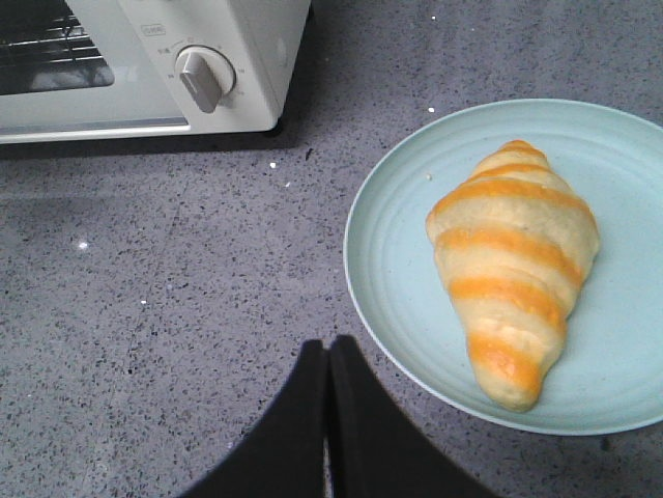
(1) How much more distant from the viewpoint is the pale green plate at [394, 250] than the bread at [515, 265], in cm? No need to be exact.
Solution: around 7 cm
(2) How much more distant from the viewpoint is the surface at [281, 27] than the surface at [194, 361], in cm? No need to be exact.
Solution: around 6 cm
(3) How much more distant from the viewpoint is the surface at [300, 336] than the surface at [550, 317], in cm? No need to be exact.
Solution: around 6 cm
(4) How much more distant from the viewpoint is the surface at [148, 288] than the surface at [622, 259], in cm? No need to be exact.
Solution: around 6 cm
